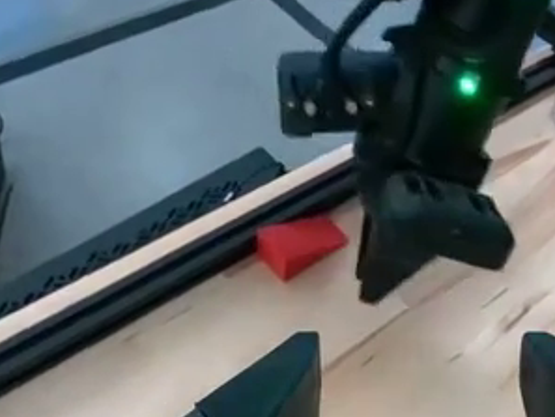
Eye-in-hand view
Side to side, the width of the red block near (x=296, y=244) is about 33mm.
